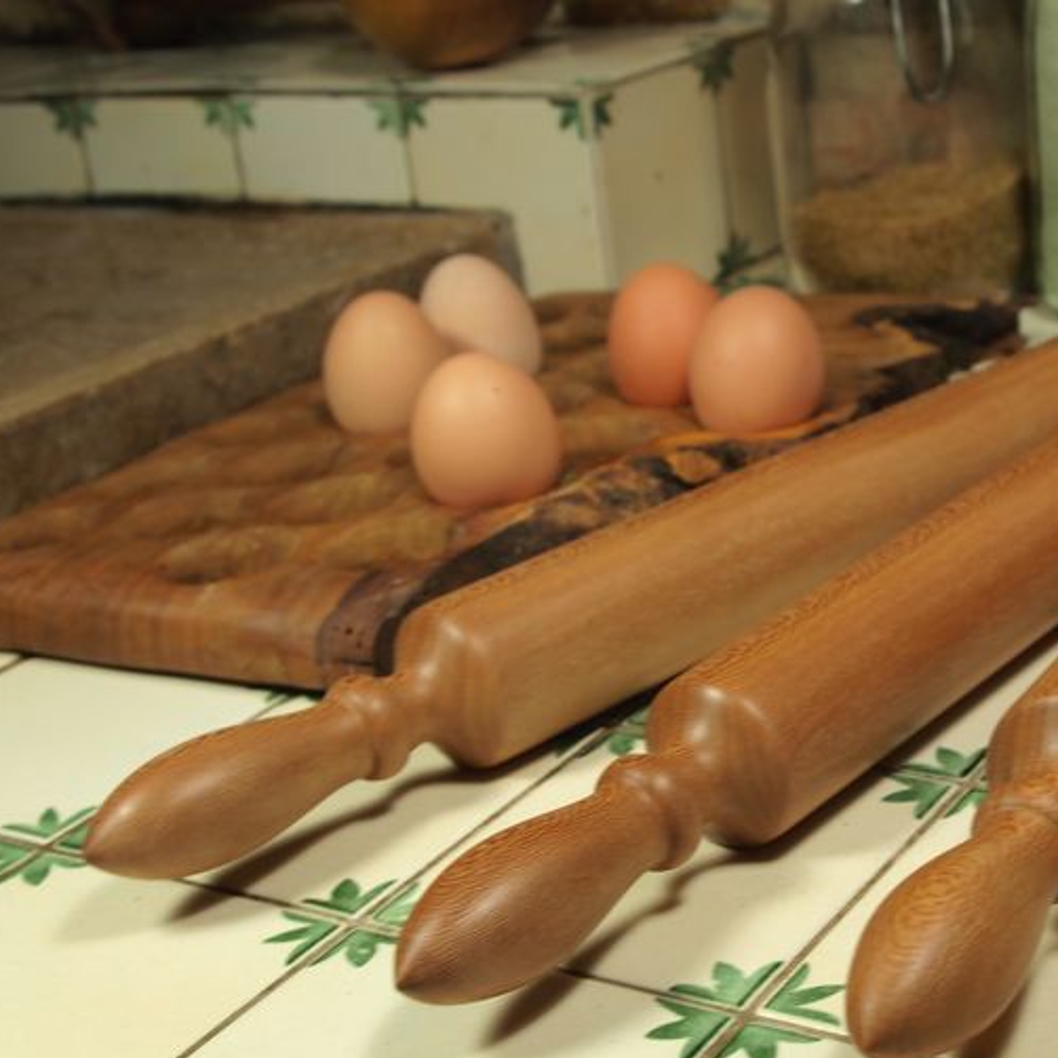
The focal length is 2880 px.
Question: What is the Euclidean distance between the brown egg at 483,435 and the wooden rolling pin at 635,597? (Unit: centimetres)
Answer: approx 14.2 centimetres

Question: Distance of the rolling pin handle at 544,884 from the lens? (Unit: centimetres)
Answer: I'd estimate 60.9 centimetres.

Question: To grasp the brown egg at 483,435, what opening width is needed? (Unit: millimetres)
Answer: roughly 46 millimetres

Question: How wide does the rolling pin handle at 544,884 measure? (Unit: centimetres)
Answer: The rolling pin handle at 544,884: about 2.9 centimetres.

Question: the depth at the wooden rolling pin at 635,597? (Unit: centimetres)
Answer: Approximately 74.7 centimetres.

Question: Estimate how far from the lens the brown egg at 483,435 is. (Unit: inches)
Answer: Its depth is about 34.2 inches.

